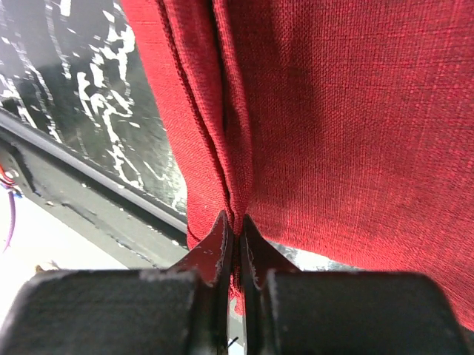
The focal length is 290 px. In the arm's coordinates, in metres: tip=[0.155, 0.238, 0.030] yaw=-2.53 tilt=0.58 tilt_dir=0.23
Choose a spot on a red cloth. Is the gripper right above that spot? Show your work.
Red cloth: pixel (318, 117)
Where the gripper would land: (247, 205)
Offset right in the picture ≈ 0.028 m
Offset up in the picture ≈ 0.056 m
Picture right, in the arm's axes = (cos(yaw), sin(yaw)) = (cos(-2.53), sin(-2.53)) = (-0.819, -0.574)
Picture up, in the arm's axes = (-sin(yaw), cos(yaw)) = (0.574, -0.819)
Move = offset right × picture right + offset up × picture up = 0.028 × (-0.819, -0.574) + 0.056 × (0.574, -0.819) = (0.009, -0.062) m
Goal = tip + move = (0.155, 0.238) + (0.009, -0.062) = (0.164, 0.176) m
Distance to move = √(0.009² + (-0.062)²) = 0.063 m
Lined up (within 0.02 m)? 0.063 ≥ 0.02, so no
